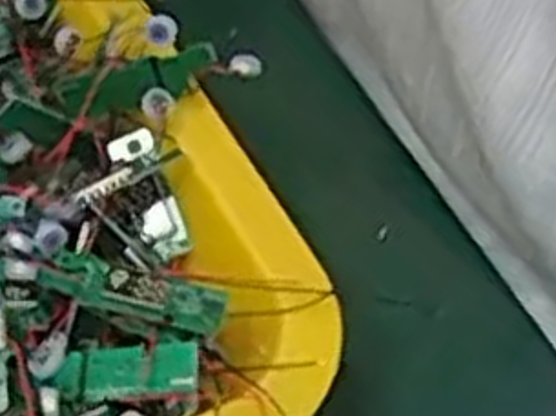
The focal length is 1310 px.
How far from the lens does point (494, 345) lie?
335mm

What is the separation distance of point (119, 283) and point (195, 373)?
0.029 metres

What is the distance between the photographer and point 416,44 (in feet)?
1.031

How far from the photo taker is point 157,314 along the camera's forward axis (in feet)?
0.999

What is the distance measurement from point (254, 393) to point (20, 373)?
53mm

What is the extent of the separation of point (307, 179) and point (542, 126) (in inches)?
3.74

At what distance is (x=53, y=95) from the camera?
0.341 metres

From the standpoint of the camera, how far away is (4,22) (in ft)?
1.158

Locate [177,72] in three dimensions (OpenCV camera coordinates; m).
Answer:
(-0.025, -0.034, 0.334)

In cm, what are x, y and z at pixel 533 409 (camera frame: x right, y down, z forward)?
(6.4, 5.0, 32.5)

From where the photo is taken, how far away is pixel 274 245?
313 mm

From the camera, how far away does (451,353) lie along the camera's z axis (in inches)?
13.25

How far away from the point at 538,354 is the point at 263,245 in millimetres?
77

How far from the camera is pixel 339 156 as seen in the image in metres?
0.371

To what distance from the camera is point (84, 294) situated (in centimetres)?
30.6

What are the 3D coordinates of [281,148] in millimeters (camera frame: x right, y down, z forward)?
(1, -17, 371)

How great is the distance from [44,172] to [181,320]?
0.200 ft
